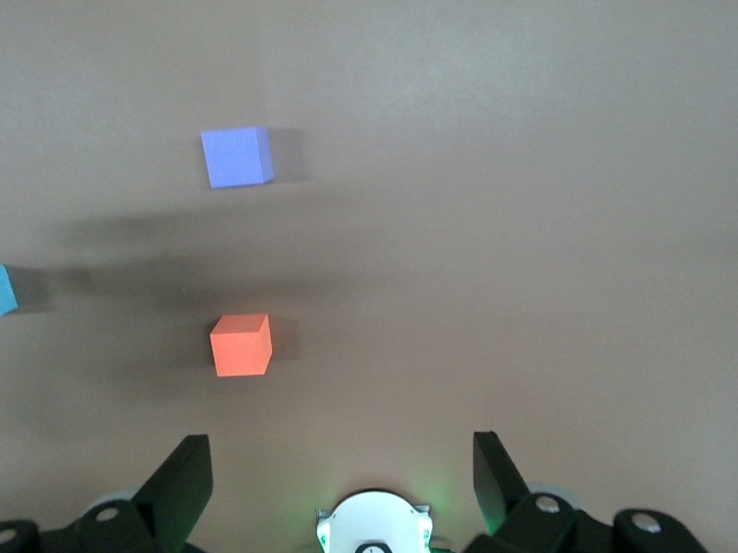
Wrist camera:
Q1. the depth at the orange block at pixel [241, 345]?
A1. 22 in

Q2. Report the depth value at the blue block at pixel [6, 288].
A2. 23 in

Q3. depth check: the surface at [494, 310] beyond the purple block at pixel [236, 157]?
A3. yes

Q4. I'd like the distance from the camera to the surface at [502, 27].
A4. 19 in

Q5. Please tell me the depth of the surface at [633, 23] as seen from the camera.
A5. 19 in

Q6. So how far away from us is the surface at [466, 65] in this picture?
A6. 20 in

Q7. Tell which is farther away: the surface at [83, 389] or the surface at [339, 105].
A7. the surface at [83, 389]

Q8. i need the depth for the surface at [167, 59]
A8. 20 in

